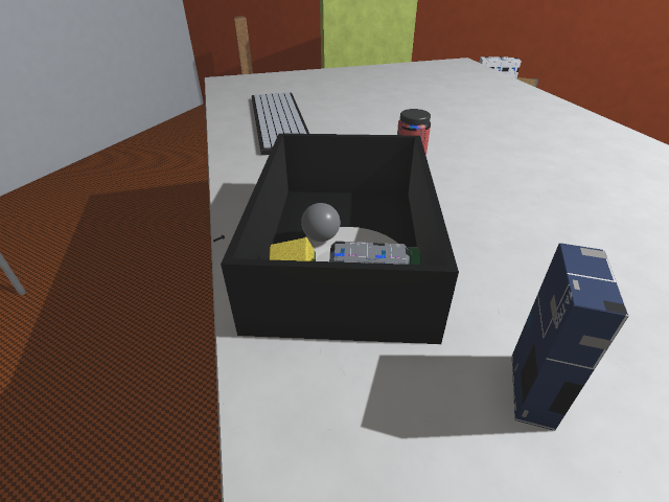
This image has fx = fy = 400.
**Checking: how far is the box at (566, 334) from my camera right now?**
approx. 33.6 cm

**What's the depth to the ball at (320, 222)?**
approx. 60.8 cm

**From where this photo was taken, how far away is the surface at (340, 137)?**
approx. 73.0 cm

**The keyboard at (276, 118) is how far from the camera?**
approx. 109.6 cm

**Check whether the surface at (378, 40) lies at a greater depth than the surface at (159, 430). Reply YES or NO.**
YES

